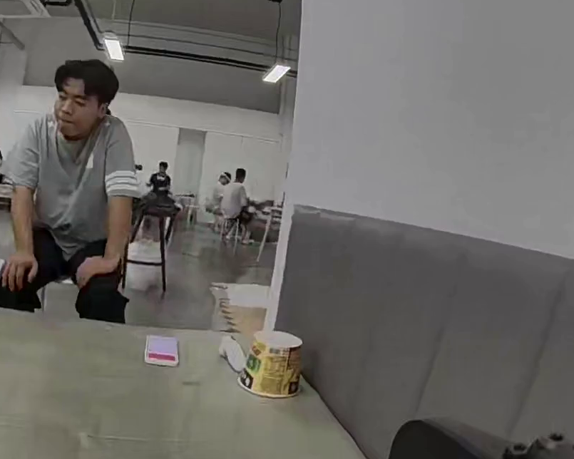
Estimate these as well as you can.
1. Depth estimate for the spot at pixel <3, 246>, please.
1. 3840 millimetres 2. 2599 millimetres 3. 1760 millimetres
1. 3840 millimetres
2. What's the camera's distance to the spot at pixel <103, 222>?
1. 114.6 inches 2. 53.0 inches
2. 53.0 inches
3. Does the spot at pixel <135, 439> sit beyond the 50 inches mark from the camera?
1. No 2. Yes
1. No
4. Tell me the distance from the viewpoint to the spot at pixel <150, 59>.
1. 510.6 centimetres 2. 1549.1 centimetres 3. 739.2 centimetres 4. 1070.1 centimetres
3. 739.2 centimetres
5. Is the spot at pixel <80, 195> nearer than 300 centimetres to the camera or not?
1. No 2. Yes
2. Yes
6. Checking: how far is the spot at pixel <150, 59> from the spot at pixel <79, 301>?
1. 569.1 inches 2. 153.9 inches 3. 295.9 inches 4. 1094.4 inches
3. 295.9 inches
